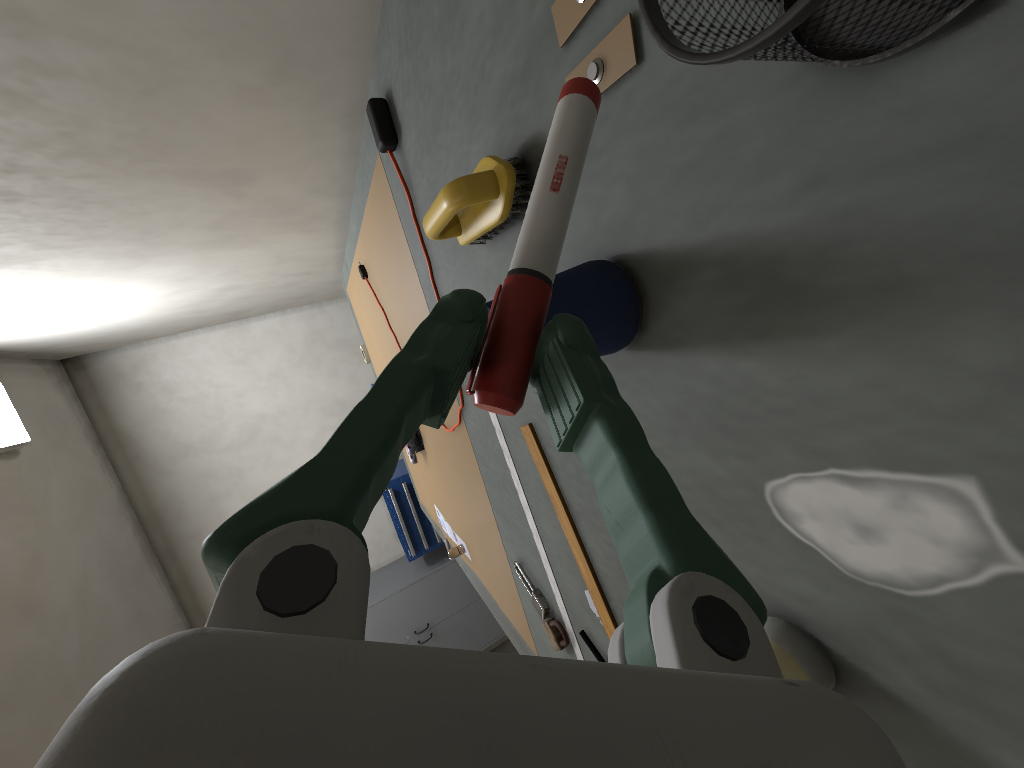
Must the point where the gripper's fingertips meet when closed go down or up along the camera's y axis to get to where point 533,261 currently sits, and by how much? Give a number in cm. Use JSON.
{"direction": "up", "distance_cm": 2.7}

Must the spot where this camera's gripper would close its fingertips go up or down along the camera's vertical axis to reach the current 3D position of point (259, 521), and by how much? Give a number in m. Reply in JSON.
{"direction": "down", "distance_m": 0.036}

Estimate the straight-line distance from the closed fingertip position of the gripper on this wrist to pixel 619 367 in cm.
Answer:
24.8

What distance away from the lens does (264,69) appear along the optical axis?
0.69 m

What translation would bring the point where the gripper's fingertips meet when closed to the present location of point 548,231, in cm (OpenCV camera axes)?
(1.4, -3.9, 0.2)

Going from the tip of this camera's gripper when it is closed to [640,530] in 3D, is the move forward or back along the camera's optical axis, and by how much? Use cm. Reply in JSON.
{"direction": "back", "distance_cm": 5.3}

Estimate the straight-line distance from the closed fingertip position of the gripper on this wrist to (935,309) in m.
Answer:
0.19

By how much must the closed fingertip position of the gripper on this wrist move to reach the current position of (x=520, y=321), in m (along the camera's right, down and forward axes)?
(0.004, -0.005, -0.006)

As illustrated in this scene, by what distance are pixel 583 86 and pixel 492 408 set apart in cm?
13.1

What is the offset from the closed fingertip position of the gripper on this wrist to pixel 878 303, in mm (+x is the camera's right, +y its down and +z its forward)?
(175, -23, 49)

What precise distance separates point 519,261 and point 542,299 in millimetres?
16

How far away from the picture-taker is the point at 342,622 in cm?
4.9

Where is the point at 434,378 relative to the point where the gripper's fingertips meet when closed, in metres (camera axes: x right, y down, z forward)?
(-0.019, 0.014, -0.038)

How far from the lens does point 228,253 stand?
1.51 meters

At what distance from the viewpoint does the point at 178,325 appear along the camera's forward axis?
2498 millimetres

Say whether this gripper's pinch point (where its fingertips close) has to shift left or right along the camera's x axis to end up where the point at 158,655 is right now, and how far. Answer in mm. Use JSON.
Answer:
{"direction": "left", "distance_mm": 30}

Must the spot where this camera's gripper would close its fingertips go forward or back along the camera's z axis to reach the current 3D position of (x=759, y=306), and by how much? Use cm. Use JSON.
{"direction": "forward", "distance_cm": 9.7}

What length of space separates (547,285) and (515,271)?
1.2 cm

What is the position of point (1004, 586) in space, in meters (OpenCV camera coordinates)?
(0.226, 0.093, 0.177)

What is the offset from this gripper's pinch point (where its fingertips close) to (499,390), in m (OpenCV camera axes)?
(-0.003, 0.018, -0.012)
